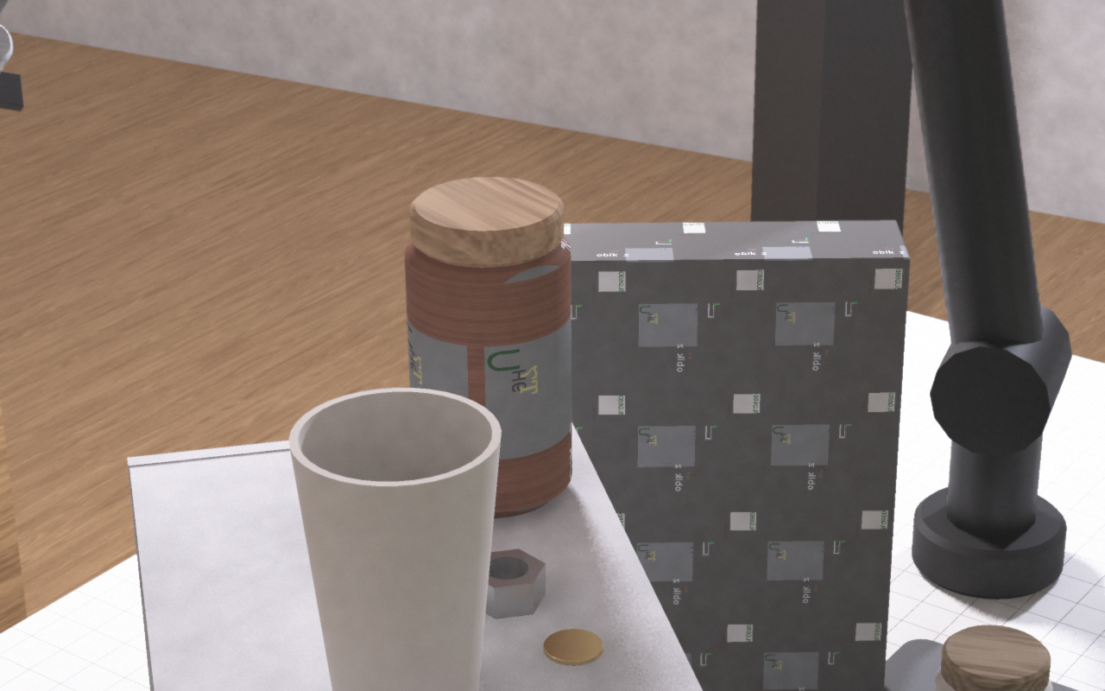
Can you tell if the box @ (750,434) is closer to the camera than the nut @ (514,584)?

No

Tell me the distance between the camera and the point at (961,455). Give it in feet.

Approximately 4.8 ft

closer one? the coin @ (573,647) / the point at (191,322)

The coin @ (573,647)

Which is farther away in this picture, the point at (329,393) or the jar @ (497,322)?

The point at (329,393)

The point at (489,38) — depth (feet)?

Approximately 15.3 ft

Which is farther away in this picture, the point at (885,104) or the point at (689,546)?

The point at (885,104)

